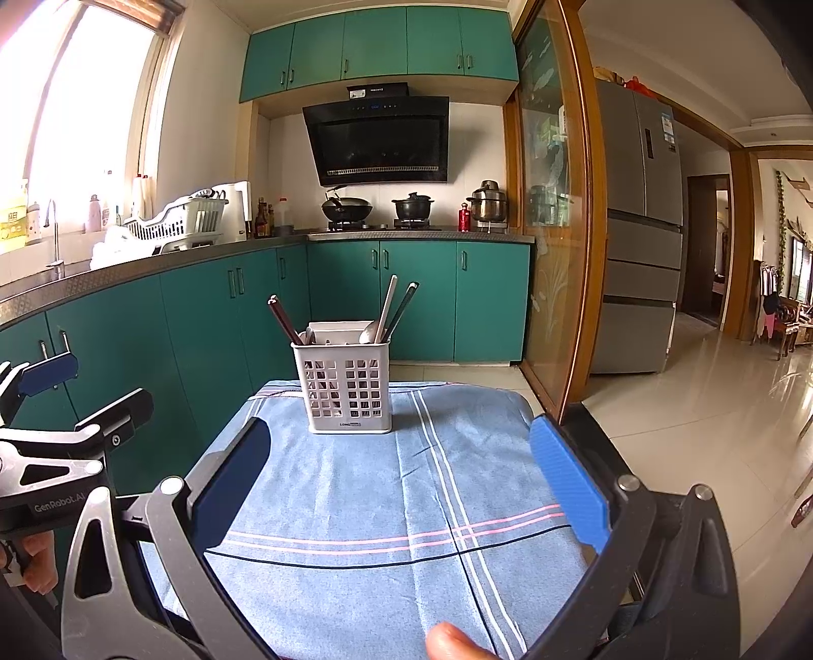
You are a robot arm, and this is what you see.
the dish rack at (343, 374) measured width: 13.4 cm.
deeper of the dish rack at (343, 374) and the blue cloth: The dish rack.
